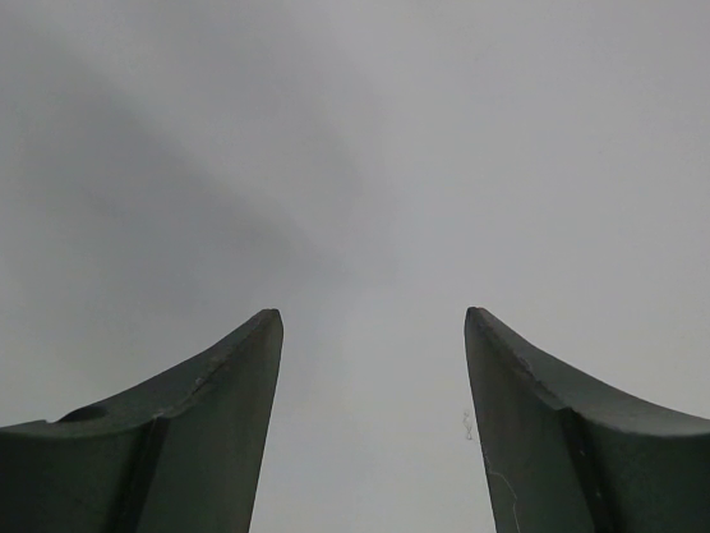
Q1. Tell me how far it is between the spot at column 406, row 376 and the spot at column 641, row 381. (Unit: centimeters) Round it. Write numbers in words.
A1. Thirteen centimetres

Q2. For this image, determine the depth of the spot at column 406, row 376. (Unit: centimeters) Round it. Write numbers in words.
A2. Twenty-five centimetres

Q3. i need the depth for the spot at column 250, row 216
(Unit: centimeters) Round it. Write numbers in words.
A3. Twenty-three centimetres

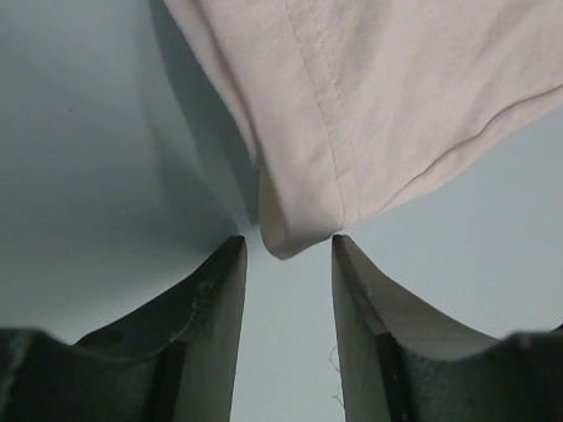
Q4. Tell me how far it is between the spot at column 212, row 411 and the spot at column 209, row 260. (Unit: centimeters) Round it. Write numbers in words.
A4. Four centimetres

Q5. For this image, determine the depth of the spot at column 421, row 321. (Unit: centimeters) Round it. Write numbers in words.
A5. Eight centimetres

Q6. i need the depth for the spot at column 540, row 287
(Unit: centimeters) Round it. Write numbers in words.
A6. Thirty centimetres

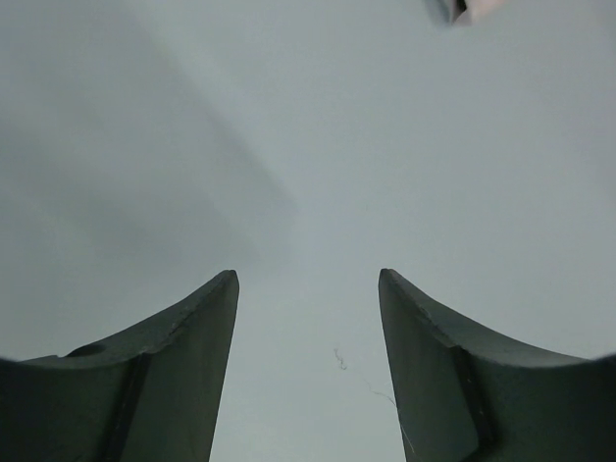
Q7. Tell me how far it is between the spot at column 275, row 242 and the spot at column 371, row 43. (Unit: centimeters) Round it. Write numbers in words.
A7. Thirteen centimetres

Q8. For this image, determine the depth of the spot at column 275, row 242. (Unit: centimeters) Round it. Write numbers in words.
A8. Twenty-three centimetres

Q9. i need the depth for the spot at column 448, row 409
(Unit: centimeters) Round it. Write numbers in words.
A9. Eight centimetres

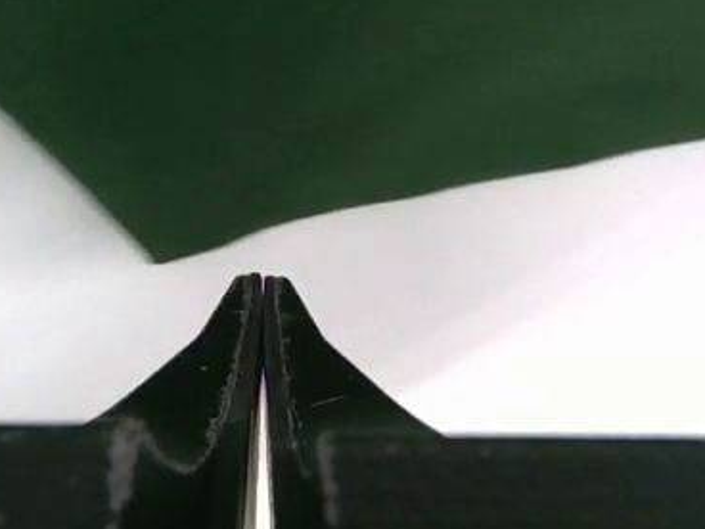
Q10. Tell me how far it is between the spot at column 502, row 357 and the spot at column 205, row 37. (Unit: centimeters) Round it. Write numbers in words.
A10. Sixteen centimetres

Q11. For this image, determine the depth of the spot at column 140, row 200. (Unit: centimeters) Round it. Write numbers in words.
A11. Eighteen centimetres

Q12. i need the depth for the spot at column 617, row 328
(Unit: centimeters) Round it. Write numbers in words.
A12. Twenty-nine centimetres

